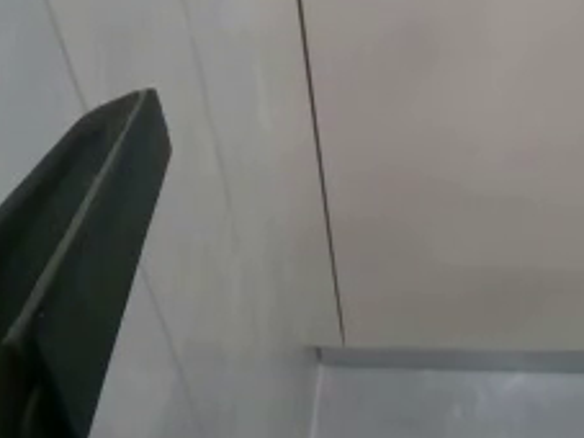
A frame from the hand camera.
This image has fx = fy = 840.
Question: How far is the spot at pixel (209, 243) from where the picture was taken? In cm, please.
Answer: Approx. 45.5 cm

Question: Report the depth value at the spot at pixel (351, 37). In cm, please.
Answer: Approx. 51.0 cm

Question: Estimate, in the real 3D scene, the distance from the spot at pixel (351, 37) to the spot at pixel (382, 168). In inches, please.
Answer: Approx. 4.4 in

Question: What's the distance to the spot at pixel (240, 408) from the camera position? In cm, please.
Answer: Approx. 53.3 cm

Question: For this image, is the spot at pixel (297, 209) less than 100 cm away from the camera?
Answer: Yes

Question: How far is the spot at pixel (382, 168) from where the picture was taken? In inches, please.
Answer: Approx. 23.1 in

